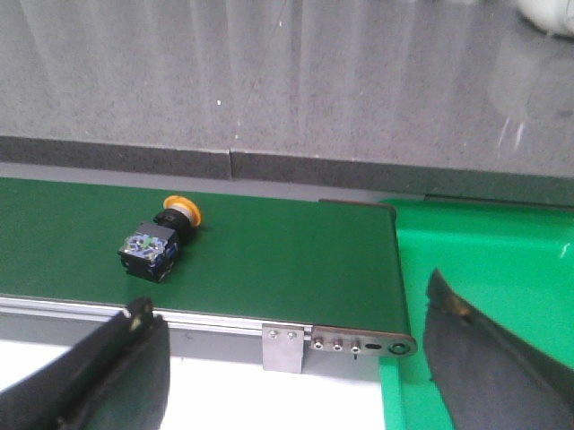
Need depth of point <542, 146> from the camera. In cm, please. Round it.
around 51 cm
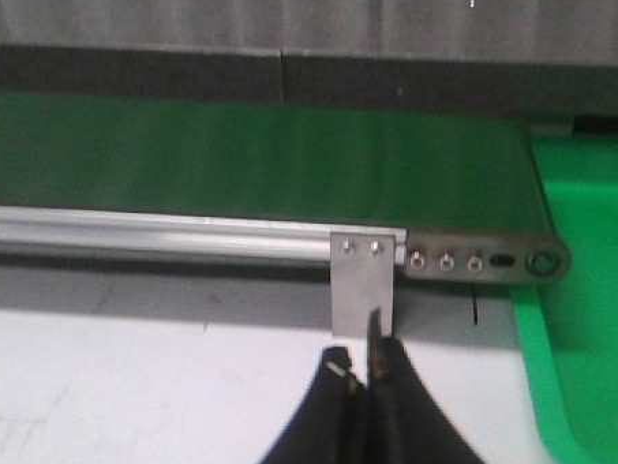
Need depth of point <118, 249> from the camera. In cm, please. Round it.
around 37 cm
